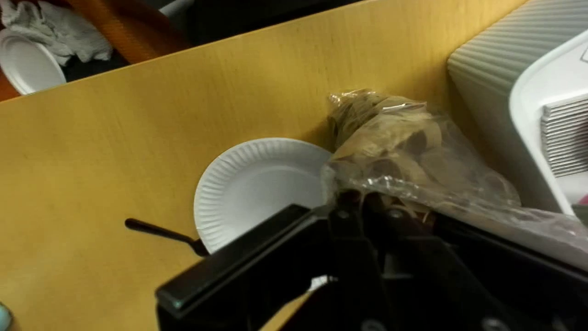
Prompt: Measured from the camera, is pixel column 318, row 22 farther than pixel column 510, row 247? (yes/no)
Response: Yes

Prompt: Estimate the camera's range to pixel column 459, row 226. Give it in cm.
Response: 11.9 cm

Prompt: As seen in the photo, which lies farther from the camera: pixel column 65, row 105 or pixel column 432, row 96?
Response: Pixel column 65, row 105

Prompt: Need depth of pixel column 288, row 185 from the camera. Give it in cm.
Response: 41.9 cm

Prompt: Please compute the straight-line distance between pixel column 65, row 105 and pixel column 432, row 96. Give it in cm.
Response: 43.1 cm

